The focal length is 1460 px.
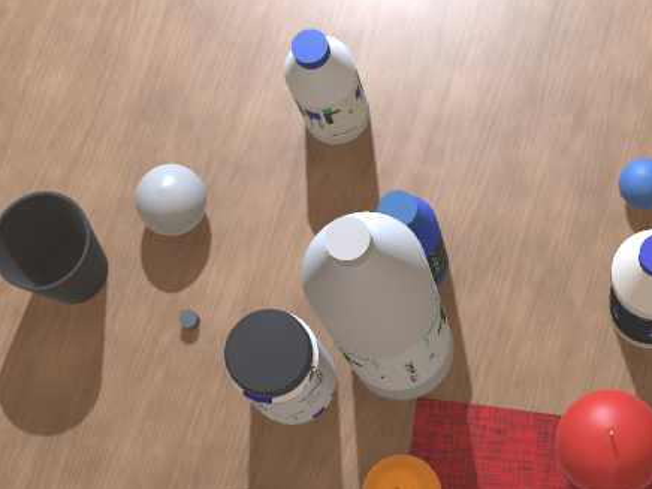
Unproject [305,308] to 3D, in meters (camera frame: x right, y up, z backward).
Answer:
(-0.017, -0.055, -1.256)

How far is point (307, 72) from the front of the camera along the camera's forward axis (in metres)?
1.185

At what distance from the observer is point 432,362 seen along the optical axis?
1149 mm

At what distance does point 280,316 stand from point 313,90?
194 millimetres

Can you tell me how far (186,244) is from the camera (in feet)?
4.239

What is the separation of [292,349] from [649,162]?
339 millimetres

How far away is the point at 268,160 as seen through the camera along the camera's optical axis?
1303 millimetres

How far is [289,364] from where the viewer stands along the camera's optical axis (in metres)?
1.123

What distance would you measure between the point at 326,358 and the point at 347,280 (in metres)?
0.233

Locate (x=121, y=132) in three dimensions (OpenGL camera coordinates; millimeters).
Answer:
(-187, 103, -1335)

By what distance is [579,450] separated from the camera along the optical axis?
111.2cm

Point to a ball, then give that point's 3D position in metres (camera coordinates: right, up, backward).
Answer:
(171,199), at (-0.132, 0.038, -1.242)

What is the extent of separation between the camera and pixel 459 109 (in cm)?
128.8

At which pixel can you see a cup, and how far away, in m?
[48,248], 1.299 m

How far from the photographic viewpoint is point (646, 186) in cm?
119.7
